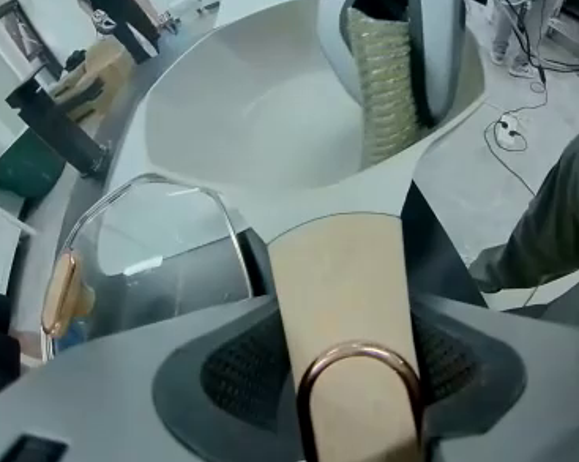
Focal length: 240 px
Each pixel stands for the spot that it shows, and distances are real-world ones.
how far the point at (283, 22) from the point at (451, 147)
I get 1.184 metres.

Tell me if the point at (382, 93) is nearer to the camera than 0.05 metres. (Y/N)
N

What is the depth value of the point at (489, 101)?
The camera is 1.020 metres from the point at (489, 101).

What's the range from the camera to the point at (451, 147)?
I'd say 1.021 metres.

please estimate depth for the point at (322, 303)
0.093 metres, roughly.

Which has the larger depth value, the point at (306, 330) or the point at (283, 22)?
The point at (283, 22) is farther.

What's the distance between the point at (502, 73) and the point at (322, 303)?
That's roughly 2.123 metres.

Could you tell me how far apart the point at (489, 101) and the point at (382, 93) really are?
My estimate is 1.689 metres.

